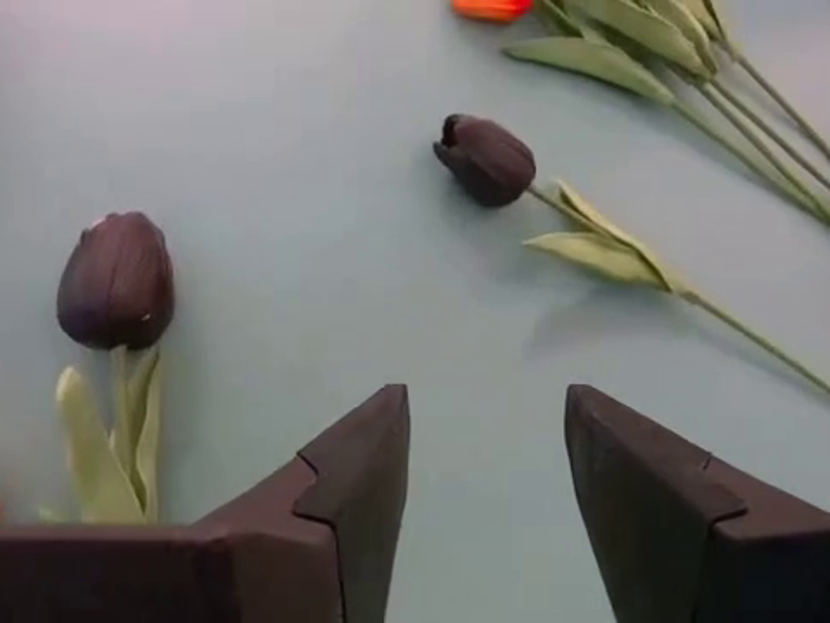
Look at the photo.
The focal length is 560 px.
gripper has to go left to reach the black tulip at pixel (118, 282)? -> yes
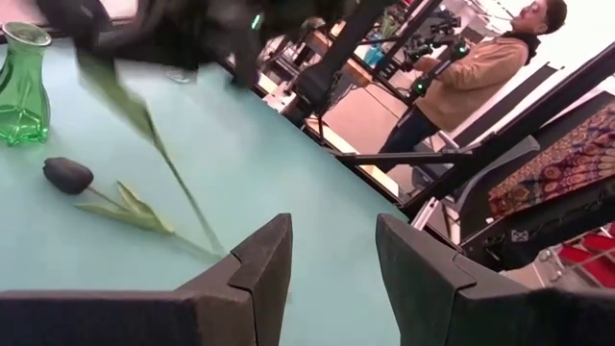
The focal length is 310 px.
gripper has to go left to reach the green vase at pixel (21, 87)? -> yes
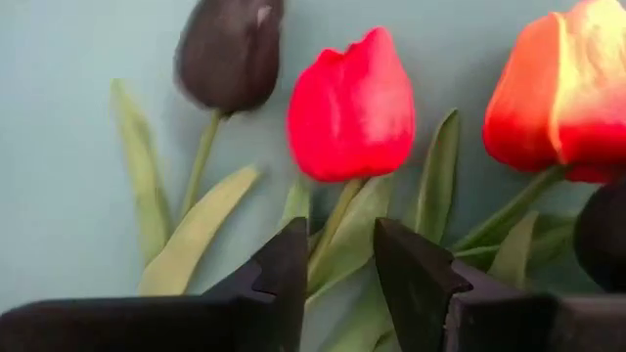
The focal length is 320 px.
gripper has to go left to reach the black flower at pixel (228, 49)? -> yes
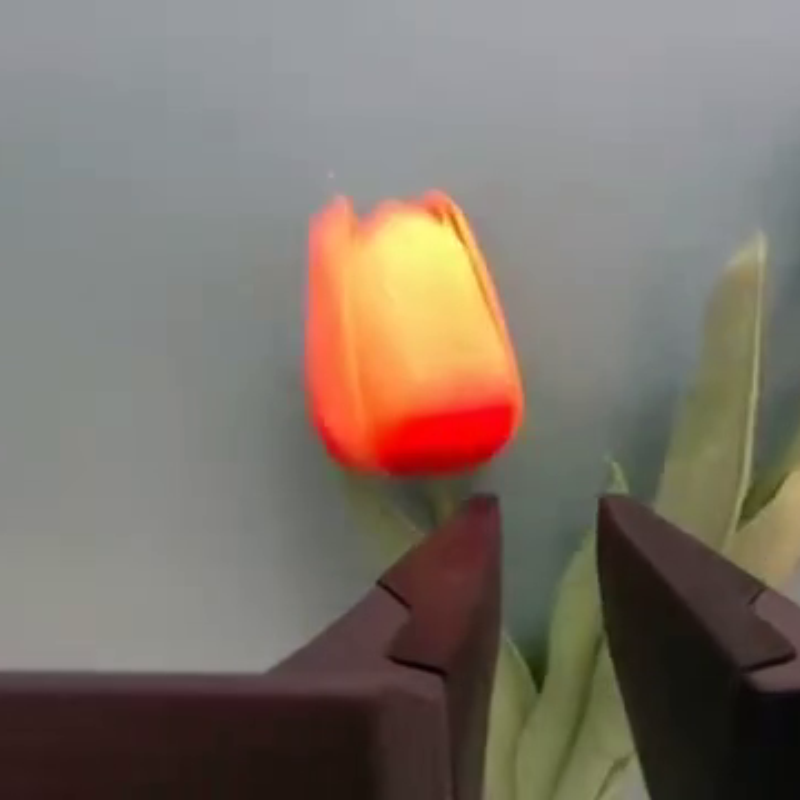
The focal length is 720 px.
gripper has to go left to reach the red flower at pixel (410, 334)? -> yes
